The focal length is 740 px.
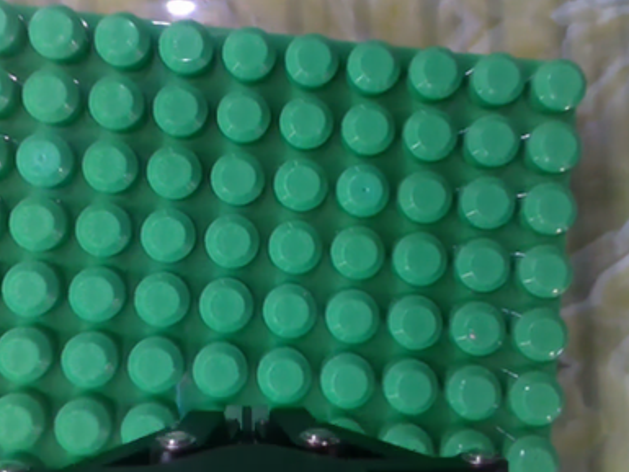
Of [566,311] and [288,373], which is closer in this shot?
[288,373]

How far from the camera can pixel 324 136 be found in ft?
1.21

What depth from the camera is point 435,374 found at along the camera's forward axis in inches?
15.05

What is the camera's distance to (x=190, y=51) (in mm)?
360

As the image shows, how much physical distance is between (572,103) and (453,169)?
6.8 cm

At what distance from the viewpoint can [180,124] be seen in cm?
36.1

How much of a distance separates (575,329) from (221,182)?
232 mm

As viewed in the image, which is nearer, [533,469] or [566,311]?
[533,469]

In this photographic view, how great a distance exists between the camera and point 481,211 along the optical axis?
378 mm

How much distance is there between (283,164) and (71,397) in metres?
0.16

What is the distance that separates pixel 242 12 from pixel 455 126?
0.14m

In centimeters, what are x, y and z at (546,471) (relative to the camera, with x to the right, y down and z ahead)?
(11.4, 11.6, 38.0)

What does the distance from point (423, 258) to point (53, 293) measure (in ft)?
0.60

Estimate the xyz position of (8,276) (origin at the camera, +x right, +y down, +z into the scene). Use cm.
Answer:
(-14.8, 2.0, 35.1)

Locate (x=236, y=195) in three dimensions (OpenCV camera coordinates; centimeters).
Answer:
(-3.9, -2.0, 36.4)

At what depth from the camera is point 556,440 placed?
1.469ft

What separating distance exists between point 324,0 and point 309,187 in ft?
0.44

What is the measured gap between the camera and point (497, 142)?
380mm

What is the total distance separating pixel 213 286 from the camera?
0.36 m

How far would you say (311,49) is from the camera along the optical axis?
1.205ft

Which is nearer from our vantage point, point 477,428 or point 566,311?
point 477,428
